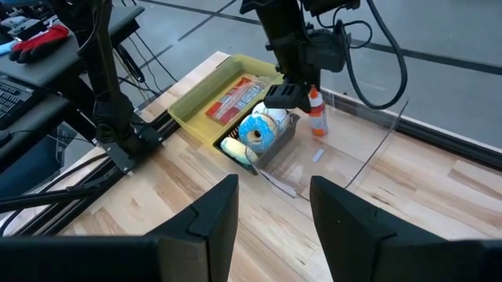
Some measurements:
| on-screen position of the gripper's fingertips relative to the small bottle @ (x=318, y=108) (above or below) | below |
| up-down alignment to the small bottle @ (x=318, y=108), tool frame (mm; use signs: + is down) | 53 |
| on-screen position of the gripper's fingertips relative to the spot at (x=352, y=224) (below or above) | above |
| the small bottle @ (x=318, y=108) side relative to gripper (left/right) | right |
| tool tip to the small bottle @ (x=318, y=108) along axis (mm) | 378 |
